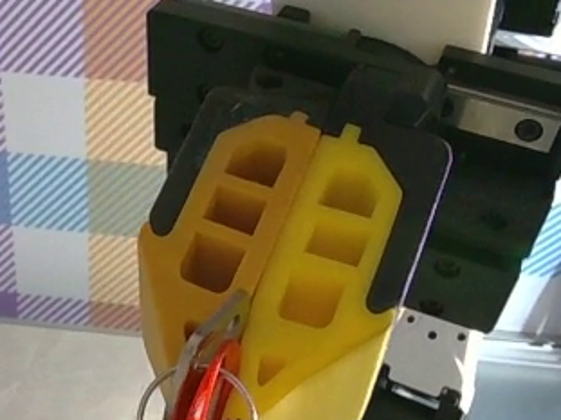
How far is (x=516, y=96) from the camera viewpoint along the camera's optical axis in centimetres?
16.3

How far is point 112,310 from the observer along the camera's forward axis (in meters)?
0.829

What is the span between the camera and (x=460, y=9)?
16.1 cm

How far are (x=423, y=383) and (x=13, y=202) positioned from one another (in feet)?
1.702

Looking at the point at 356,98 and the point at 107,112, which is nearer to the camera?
the point at 356,98

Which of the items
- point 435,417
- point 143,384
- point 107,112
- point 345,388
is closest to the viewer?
point 345,388

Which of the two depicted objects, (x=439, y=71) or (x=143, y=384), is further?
(x=143, y=384)

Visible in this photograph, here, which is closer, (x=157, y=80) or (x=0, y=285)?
(x=157, y=80)

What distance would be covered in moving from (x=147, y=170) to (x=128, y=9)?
167 mm

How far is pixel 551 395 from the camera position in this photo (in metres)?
0.723

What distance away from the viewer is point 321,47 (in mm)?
161

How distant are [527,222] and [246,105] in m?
0.073

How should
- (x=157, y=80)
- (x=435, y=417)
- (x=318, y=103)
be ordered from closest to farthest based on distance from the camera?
(x=318, y=103)
(x=157, y=80)
(x=435, y=417)

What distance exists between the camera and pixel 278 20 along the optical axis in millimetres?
169

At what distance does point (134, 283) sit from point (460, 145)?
0.686m

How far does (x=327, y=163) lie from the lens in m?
0.140

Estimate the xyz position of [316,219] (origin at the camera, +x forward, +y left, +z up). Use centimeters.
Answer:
(13.4, -0.7, -0.2)

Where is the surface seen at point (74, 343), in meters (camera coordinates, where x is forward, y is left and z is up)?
(0.721, 0.214, -0.139)

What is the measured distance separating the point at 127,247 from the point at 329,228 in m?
0.689

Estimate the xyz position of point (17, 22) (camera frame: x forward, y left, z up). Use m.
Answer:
(0.699, 0.263, 0.187)

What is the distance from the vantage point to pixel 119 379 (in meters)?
0.675

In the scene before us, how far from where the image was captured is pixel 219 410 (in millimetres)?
113

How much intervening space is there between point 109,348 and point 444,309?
1.915 feet
